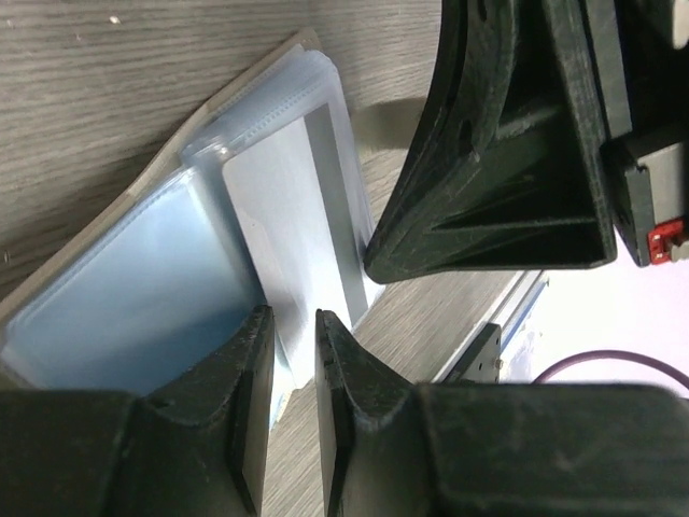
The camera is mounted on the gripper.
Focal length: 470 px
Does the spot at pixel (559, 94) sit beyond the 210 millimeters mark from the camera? No.
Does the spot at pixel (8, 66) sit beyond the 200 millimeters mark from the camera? No.
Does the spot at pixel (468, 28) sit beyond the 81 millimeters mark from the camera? Yes.
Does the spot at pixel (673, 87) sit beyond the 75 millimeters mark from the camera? Yes.
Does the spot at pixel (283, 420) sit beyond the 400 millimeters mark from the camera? No.
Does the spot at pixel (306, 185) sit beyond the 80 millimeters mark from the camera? Yes.
